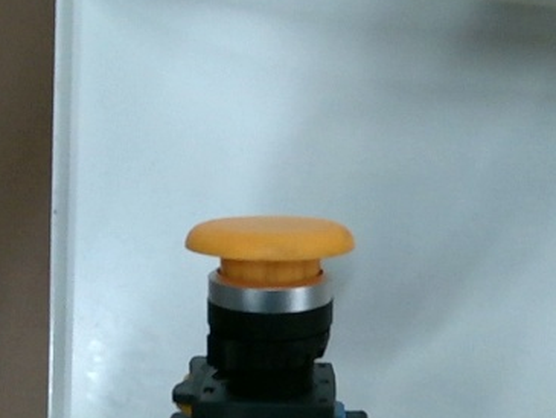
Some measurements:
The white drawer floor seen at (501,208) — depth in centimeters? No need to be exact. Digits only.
22
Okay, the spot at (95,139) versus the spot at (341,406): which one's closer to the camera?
spot at (341,406)
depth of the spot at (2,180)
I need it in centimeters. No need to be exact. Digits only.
42
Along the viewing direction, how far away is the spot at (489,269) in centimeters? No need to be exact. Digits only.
23
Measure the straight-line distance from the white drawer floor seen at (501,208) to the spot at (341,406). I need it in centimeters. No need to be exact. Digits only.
12
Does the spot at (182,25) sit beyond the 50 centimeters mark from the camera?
No.
